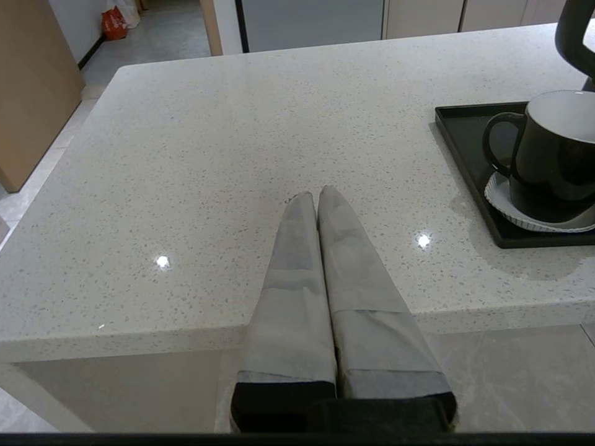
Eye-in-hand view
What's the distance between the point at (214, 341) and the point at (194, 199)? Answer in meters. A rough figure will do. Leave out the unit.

0.19

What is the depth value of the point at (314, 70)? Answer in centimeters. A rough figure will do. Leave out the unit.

71

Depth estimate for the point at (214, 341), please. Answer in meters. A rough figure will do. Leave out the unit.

0.36

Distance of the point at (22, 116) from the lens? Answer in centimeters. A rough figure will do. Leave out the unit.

215

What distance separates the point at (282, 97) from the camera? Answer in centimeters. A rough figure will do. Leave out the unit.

65

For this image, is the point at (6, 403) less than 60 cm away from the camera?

no

